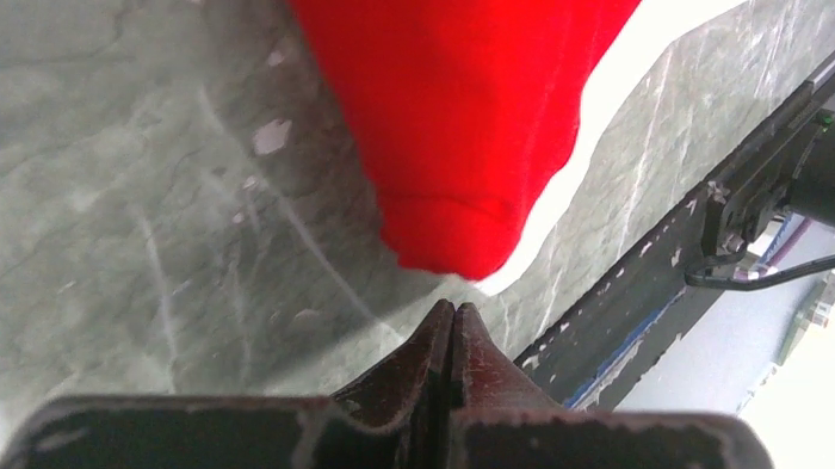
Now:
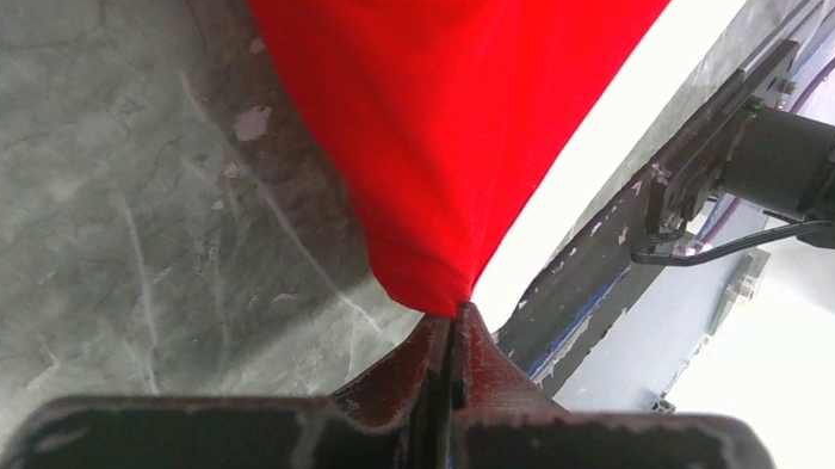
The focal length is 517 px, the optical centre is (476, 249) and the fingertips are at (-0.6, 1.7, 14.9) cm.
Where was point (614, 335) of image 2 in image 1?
[668, 362]
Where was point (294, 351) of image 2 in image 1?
[318, 368]
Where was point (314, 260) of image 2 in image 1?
[339, 276]
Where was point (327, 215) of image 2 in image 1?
[351, 230]
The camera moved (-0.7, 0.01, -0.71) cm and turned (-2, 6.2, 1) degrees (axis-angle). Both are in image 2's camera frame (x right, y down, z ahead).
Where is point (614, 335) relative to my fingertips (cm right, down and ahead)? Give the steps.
Same point in image 1: (668, 362)
Lens distortion: small
With the camera's turn undone = (668, 362) rotated by (2, -6.2, -1) degrees = (607, 337)
Disparity in x = 607 - 614 = -7 px, too small to triangulate
Estimated depth: about 38.0 cm
Right of the camera = (x - centre x) * depth / focal length = (614 - 476) * 38.0 / 517 = 10.1 cm
Down from the camera = (y - centre y) * depth / focal length = (335 - 249) * 38.0 / 517 = 6.3 cm
Offset = (right, down, depth) - fingertips = (10.1, 6.3, 38.0) - (-0.6, 1.7, 14.9) = (10.7, 4.6, 23.1) cm
Between the fingers? no
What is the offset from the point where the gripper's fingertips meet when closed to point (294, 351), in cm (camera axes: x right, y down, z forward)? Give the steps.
Same point in image 1: (318, 368)
Lens distortion: small
With the camera's turn undone = (318, 368) rotated by (2, -6.2, -1) degrees = (258, 357)
Disparity in x = 258 - 294 = -36 px
Pixels from centre = 258 - 476 = -218 px
Depth = (focal length * move right - pixels from centre * move ahead) / disparity = (517 * (-0.7) - (-218) * (-0.71)) / (-36) = (-361.9 - 154.78) / (-36) = -516.68 / (-36) = 14.4 cm
Right of the camera = (x - centre x) * depth / focal length = (294 - 476) * 14.4 / 517 = -5.1 cm
Down from the camera = (y - centre y) * depth / focal length = (351 - 249) * 14.4 / 517 = 2.8 cm
Offset = (right, down, depth) - fingertips = (-5.1, 2.8, 14.4) - (-0.6, 1.7, 14.9) = (-4.5, 1.1, -0.5) cm
Between the fingers? maybe
